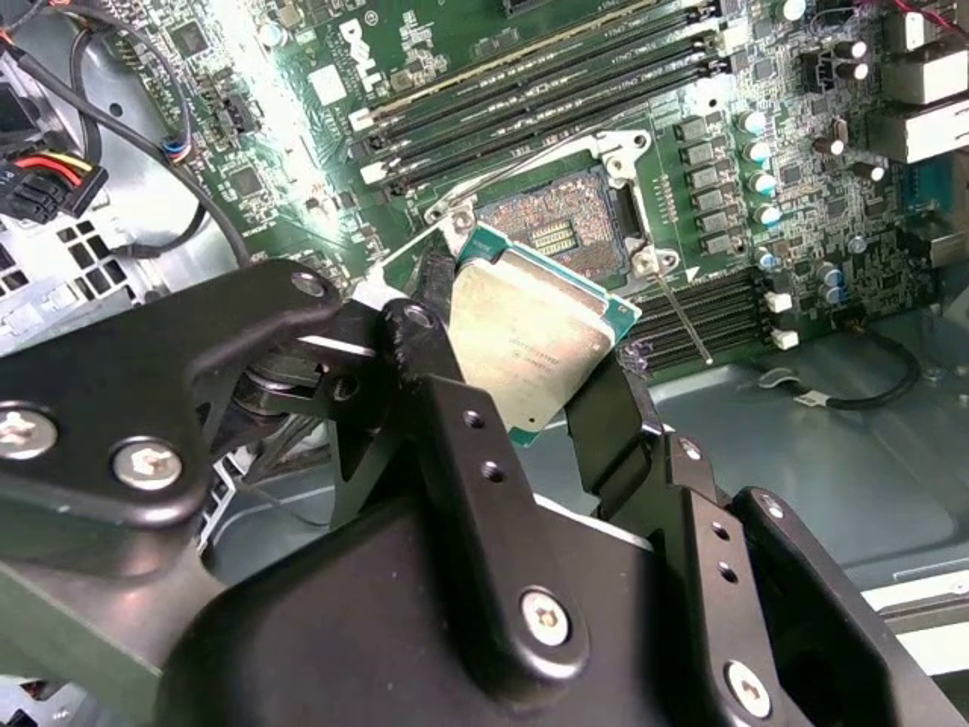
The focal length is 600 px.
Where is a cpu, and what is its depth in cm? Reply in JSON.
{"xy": [530, 341], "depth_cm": 14.8}
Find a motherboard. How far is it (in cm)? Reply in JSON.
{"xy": [788, 199], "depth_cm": 26.2}
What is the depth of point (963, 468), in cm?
20.3
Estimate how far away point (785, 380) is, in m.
0.28
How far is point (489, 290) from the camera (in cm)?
14.1
